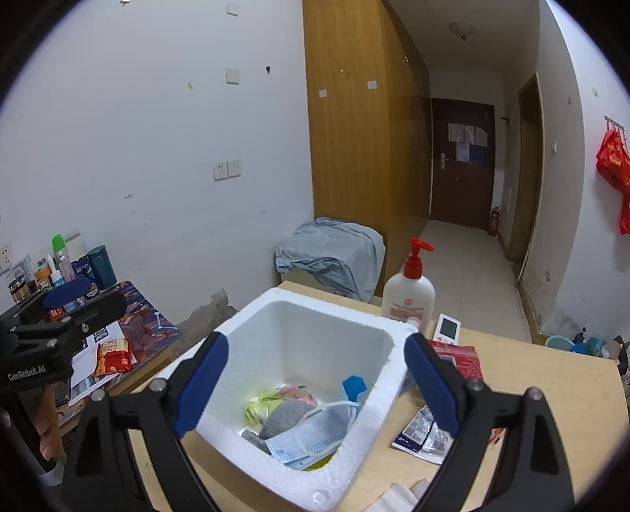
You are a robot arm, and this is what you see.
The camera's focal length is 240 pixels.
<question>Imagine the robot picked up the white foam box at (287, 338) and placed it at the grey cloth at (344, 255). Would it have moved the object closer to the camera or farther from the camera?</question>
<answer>farther</answer>
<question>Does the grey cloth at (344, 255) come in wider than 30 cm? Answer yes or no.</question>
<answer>yes</answer>
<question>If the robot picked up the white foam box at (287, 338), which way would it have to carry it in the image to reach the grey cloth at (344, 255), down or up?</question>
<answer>up</answer>
